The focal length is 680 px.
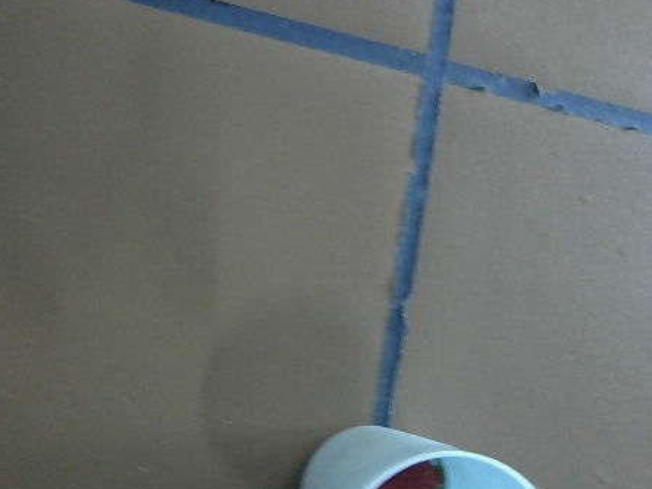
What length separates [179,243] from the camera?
271 millimetres

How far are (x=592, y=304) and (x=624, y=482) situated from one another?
0.269 ft

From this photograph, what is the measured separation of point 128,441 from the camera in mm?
264

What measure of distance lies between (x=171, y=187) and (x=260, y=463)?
117 millimetres

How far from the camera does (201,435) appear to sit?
270 mm

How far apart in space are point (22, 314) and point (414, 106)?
181mm

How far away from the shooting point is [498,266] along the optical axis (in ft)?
0.992

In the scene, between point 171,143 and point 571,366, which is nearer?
point 171,143

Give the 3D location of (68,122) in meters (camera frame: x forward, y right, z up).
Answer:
(0.262, -0.100, 0.047)

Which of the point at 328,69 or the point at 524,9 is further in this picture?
the point at 524,9

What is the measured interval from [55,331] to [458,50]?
20.5 cm

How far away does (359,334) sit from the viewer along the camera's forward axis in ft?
0.941

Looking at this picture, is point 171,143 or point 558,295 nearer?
point 171,143

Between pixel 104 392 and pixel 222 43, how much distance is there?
0.147 meters

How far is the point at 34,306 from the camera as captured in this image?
10.12 inches

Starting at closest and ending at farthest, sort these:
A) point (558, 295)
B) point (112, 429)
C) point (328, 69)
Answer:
1. point (112, 429)
2. point (328, 69)
3. point (558, 295)

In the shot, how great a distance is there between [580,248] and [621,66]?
8.6cm

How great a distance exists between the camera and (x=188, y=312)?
0.270 metres

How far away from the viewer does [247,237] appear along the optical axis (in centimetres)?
27.7

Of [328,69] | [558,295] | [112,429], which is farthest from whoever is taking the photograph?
[558,295]

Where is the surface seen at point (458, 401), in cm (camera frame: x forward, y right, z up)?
(29.6, 5.7, -6.8)

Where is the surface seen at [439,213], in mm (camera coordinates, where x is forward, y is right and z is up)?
(297, 49, 13)

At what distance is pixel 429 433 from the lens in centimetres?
29.3
